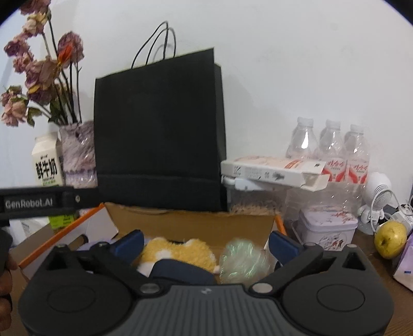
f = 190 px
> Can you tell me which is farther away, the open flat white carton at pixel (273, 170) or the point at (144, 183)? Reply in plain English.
Ranking the open flat white carton at pixel (273, 170) and the point at (144, 183) by depth, the farther comes out as the point at (144, 183).
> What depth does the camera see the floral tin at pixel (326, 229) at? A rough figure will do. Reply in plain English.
The floral tin at pixel (326, 229) lies at roughly 26 cm from the camera.
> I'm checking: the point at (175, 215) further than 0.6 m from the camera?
no
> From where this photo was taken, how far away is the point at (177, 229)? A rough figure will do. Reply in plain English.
The range from the camera to the point at (177, 229) is 32 cm.
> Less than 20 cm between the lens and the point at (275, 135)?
no
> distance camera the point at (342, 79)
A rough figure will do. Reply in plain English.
In camera coordinates, the point at (342, 79) has a depth of 29 cm.
